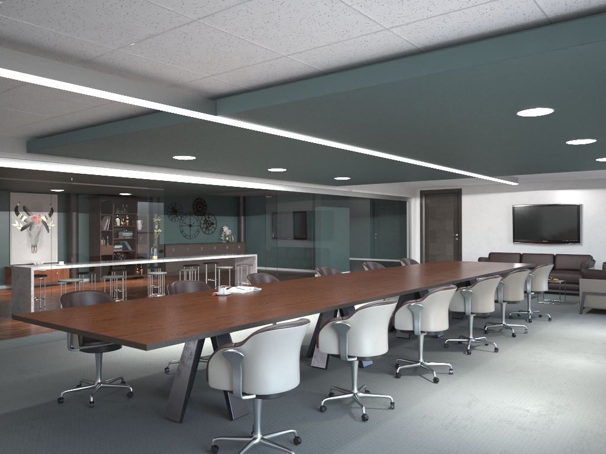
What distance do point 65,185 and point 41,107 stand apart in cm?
195

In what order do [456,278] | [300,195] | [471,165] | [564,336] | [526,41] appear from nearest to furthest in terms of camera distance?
[526,41] → [456,278] → [564,336] → [471,165] → [300,195]

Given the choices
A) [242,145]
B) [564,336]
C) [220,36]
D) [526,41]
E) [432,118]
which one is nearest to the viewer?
[526,41]

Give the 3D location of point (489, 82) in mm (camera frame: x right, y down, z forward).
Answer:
(1015, -789, 2862)

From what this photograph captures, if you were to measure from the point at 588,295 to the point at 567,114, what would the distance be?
4.76 meters

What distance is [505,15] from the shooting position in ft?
7.73

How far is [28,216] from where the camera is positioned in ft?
18.4

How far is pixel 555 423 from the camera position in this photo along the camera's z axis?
3.32 metres

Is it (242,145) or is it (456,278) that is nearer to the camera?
(242,145)

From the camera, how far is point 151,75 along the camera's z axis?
3261 mm

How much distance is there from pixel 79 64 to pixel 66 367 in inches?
113

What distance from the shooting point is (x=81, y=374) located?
4.46 meters

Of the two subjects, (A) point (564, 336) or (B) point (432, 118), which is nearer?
(B) point (432, 118)

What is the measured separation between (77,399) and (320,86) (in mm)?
2800

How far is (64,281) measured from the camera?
19.4 feet

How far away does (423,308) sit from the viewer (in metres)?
4.20

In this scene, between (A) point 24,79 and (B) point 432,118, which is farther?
(B) point 432,118

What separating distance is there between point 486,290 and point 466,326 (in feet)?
5.30

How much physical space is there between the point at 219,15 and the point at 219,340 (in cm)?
206

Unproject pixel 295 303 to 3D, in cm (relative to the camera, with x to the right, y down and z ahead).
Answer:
(-6, 54, 370)

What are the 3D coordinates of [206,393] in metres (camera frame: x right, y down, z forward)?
(-0.72, 1.25, 3.93)

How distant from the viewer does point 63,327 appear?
2875mm

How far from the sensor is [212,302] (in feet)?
12.4
